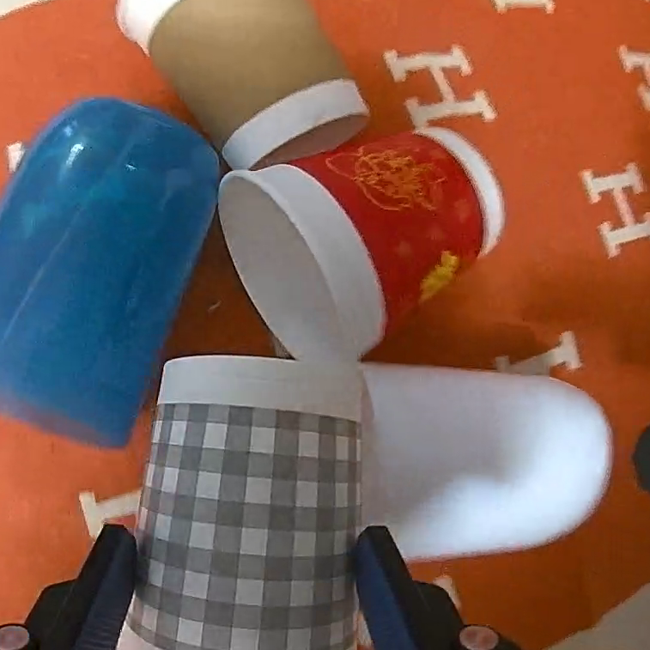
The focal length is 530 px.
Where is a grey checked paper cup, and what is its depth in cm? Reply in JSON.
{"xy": [239, 635], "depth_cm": 10.3}
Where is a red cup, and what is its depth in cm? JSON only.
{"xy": [344, 240], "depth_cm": 13.6}
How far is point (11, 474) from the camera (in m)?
0.19
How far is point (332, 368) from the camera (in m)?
0.12
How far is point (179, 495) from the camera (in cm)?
11.6
